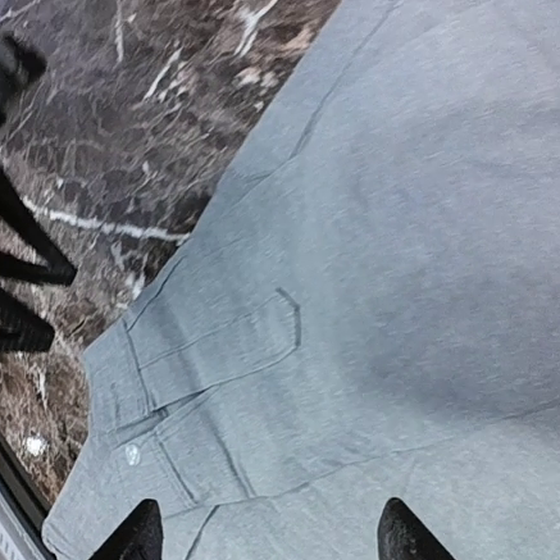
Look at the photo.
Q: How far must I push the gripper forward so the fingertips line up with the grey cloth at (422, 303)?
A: 0.086 meters
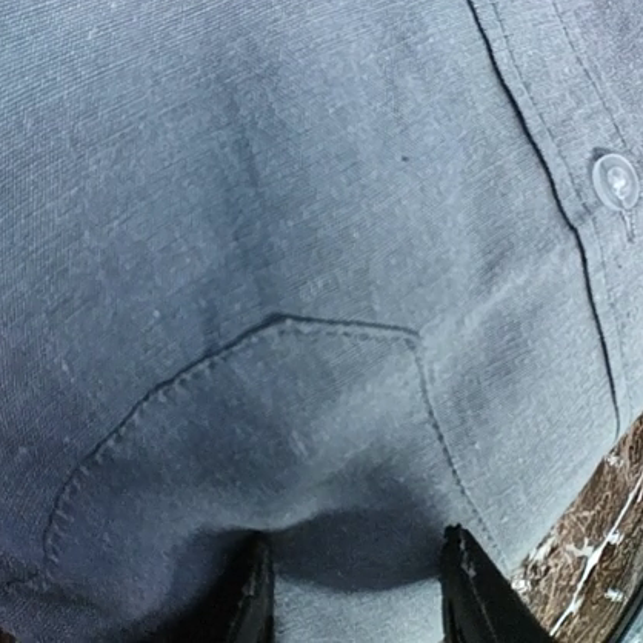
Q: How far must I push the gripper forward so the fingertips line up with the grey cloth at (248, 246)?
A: 0.013 meters
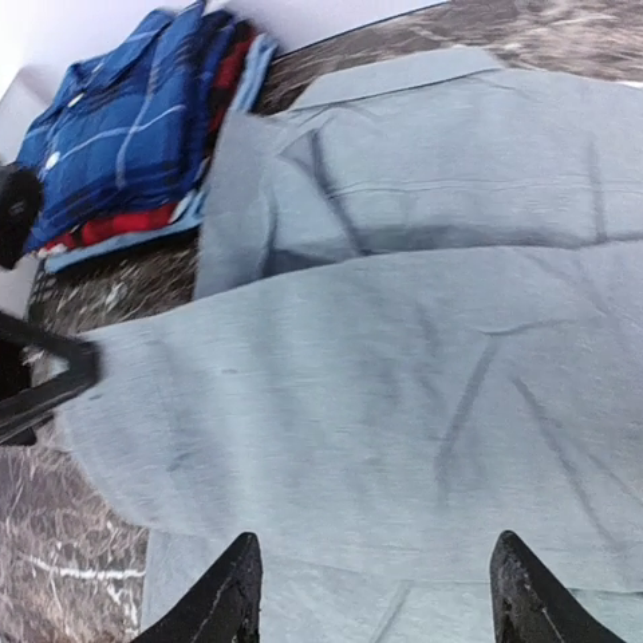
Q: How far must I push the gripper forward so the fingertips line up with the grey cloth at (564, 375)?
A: 0.112 meters
